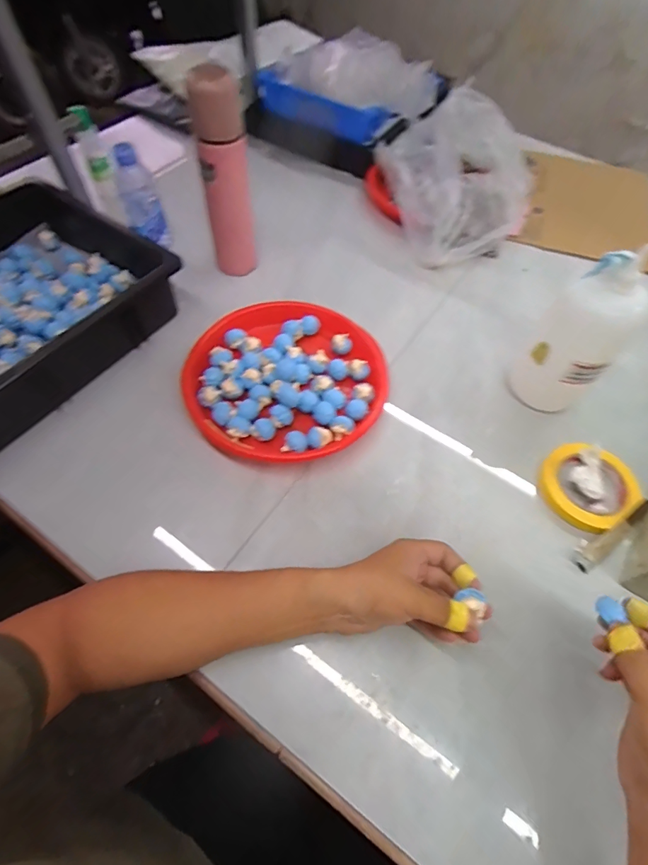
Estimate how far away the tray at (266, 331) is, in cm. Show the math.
Endpoints: (179, 385), (390, 385)
Actual span ≈ 27.6 cm
Span in pixels = 390 − 179 = 211 px
Focal length ≈ 430 px
Depth = focal length × actual span ÷ span in pixels = 430 × 27.6 ÷ 211 = 56.2 cm
